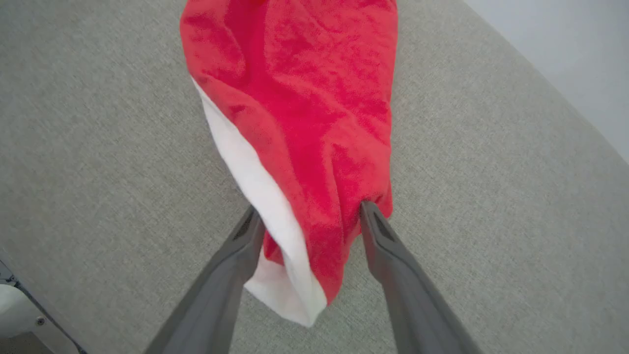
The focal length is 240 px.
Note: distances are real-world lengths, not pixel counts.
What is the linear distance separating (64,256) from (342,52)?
20.7cm

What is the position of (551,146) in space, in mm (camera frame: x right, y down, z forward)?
(229, -48, 224)

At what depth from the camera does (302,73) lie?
0.493 feet

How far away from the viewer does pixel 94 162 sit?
0.474ft

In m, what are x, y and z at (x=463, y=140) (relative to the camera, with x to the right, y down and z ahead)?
(0.125, -0.047, 0.202)

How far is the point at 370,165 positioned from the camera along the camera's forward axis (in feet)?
0.448

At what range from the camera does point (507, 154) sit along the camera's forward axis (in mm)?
208

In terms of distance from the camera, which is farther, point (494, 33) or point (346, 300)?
point (494, 33)

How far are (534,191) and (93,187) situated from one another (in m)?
0.326

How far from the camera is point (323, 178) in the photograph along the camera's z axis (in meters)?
0.126

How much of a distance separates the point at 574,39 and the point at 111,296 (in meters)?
0.612

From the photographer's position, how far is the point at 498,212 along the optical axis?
0.187 m

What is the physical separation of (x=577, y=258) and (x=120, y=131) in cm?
35.8

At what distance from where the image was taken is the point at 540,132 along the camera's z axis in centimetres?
22.7

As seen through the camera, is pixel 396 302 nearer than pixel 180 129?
Yes

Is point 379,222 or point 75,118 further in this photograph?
point 75,118

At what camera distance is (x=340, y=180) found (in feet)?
0.429
